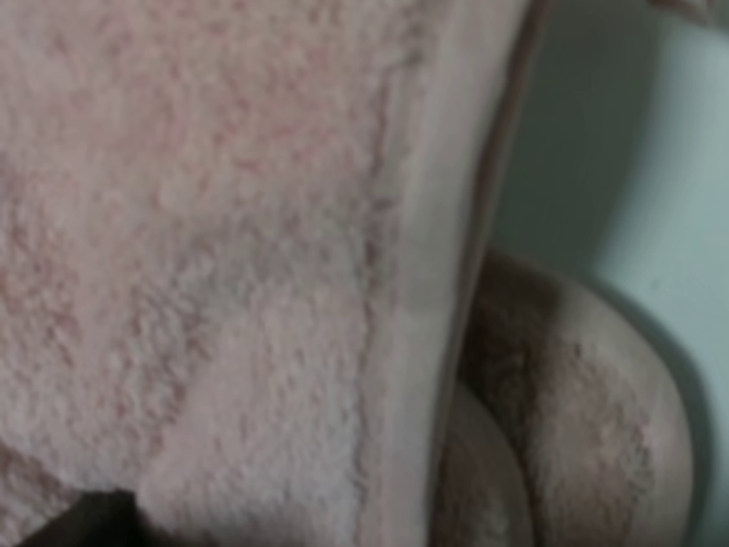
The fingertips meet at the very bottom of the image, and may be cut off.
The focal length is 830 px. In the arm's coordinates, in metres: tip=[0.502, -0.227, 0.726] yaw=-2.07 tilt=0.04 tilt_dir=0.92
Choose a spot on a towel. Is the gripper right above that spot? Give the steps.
Towel: at (250, 177)
Spot straight below the gripper: (470, 542)
Gap right in the image ≈ -0.022 m
Gap up in the image ≈ 0.057 m
Image right, in the arm's axes = (cos(yaw), sin(yaw)) = (cos(-2.07), sin(-2.07)) = (-0.479, -0.878)
Image up, in the arm's axes = (-sin(yaw), cos(yaw)) = (0.878, -0.479)
Move = gap right · image right + gap up · image up = -0.022 · (-0.479, -0.878) + 0.057 · (0.878, -0.479) = (0.061, -0.008) m
New position = tip + move = (0.502, -0.227) + (0.061, -0.008) = (0.563, -0.235) m
Length of the move = √(0.061² + (-0.008)²) = 0.062 m
Lined up (within 0.02 m)? 0.062 ≥ 0.02, so no
